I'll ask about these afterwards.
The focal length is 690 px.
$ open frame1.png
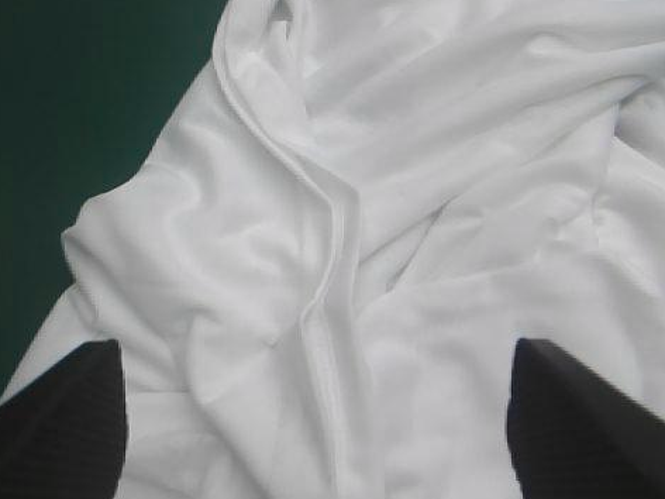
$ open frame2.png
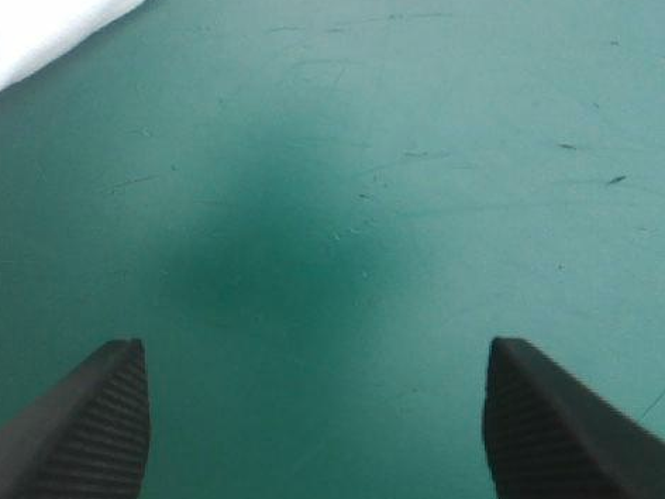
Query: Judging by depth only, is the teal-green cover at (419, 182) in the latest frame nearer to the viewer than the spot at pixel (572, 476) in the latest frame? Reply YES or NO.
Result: NO
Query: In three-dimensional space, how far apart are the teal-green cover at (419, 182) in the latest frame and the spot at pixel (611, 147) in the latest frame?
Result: Approximately 62 millimeters.
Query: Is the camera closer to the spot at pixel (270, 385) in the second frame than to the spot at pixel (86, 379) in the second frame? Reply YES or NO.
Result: NO
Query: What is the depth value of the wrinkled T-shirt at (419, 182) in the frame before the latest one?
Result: About 331 millimeters from the camera.
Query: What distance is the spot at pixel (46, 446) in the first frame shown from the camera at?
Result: Roughly 91 millimeters from the viewpoint.
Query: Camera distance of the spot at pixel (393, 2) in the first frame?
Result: It's roughly 385 millimeters from the lens.
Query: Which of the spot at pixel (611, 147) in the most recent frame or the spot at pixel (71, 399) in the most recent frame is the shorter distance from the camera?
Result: The spot at pixel (71, 399) in the most recent frame, by the look of it.
